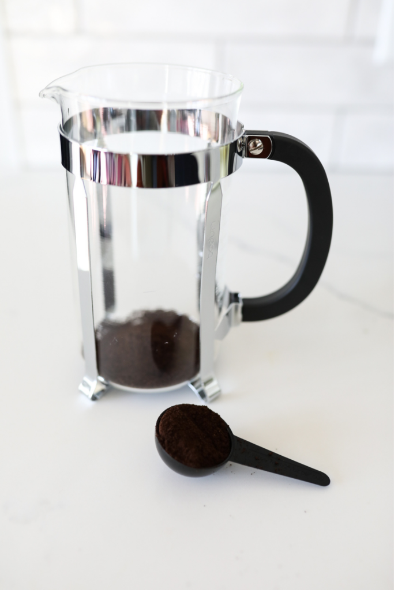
Query: Depth estimate for the chrome collar on carafe, please. Report lengths in cm. Roughly is fine.
Result: 39 cm
Query: Give me the depth of the chrome metal band seen at (149, 166). Report lengths in cm. Roughly is fine.
Result: 39 cm
Query: Find the depth of the french press. Report lengths in cm. Roughly is fine.
Result: 45 cm
